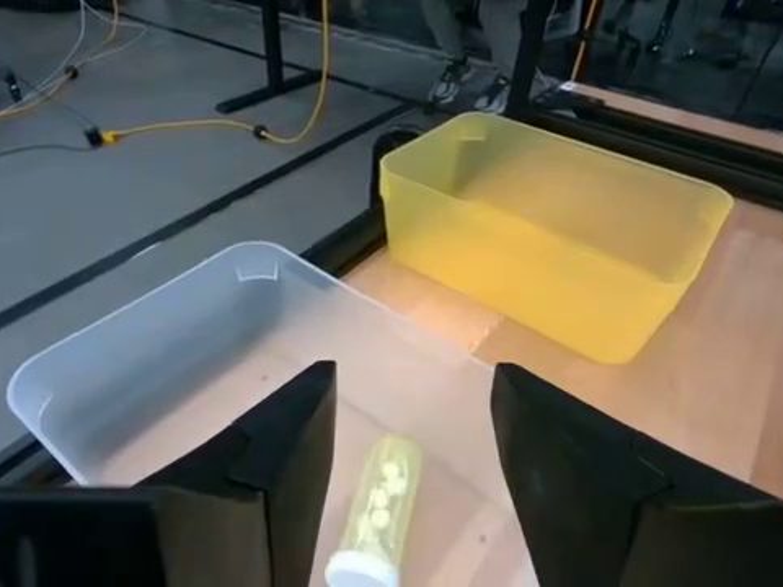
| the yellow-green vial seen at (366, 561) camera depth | 18.4 cm. |
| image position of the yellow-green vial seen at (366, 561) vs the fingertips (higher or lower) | Lower. |
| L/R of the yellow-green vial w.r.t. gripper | Left. |
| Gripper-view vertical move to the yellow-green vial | Down. |
